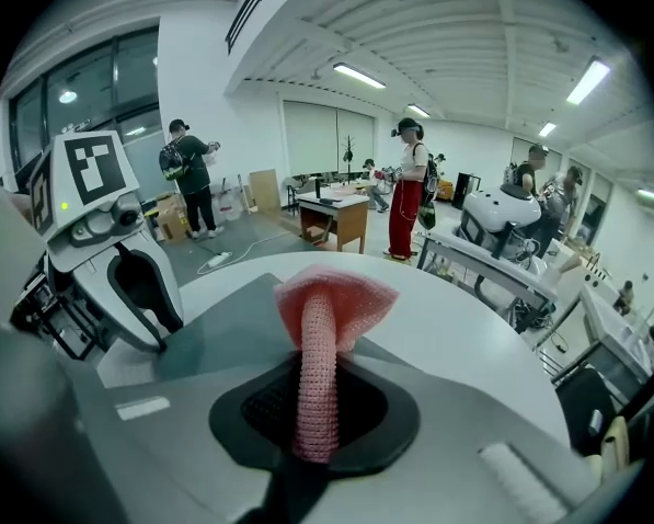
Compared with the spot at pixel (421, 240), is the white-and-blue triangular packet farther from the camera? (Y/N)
not visible

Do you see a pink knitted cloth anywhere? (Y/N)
Y

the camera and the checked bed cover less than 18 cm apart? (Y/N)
not in view

